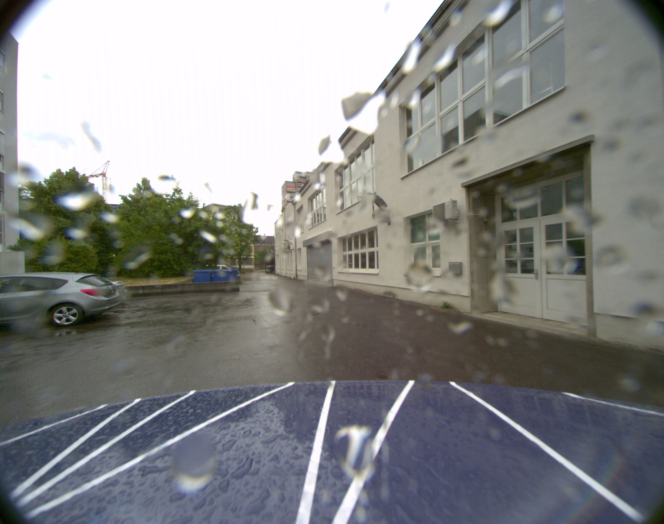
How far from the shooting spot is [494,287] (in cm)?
629

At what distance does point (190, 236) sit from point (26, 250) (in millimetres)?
9654

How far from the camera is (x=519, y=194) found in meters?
5.80

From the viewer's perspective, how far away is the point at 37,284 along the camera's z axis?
20.5 feet

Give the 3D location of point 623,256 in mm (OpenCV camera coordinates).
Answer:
(4572, -122, 3678)

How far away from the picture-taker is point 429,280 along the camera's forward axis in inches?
298

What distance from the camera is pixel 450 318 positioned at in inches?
260

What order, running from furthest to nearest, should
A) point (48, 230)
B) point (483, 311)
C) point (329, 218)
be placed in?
point (48, 230) > point (329, 218) > point (483, 311)

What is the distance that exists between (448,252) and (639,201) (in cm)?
357

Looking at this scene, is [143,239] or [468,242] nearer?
[468,242]

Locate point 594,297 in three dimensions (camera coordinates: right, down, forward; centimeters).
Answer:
(450, 58, 402)

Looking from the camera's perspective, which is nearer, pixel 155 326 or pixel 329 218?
pixel 155 326

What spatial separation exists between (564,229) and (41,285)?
1305cm

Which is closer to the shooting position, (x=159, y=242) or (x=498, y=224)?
(x=498, y=224)

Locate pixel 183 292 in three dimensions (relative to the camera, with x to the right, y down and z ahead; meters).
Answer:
(-7.72, 1.43, 12.04)

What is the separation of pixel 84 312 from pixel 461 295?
1048cm

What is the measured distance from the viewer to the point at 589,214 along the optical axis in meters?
4.06

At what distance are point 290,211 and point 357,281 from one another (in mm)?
18232

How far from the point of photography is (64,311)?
6.30 metres

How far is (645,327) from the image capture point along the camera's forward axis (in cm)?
349

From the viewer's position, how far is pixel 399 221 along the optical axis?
8924 millimetres

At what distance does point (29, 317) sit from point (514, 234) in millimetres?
12621

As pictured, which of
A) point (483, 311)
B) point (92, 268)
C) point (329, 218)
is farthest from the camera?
point (92, 268)
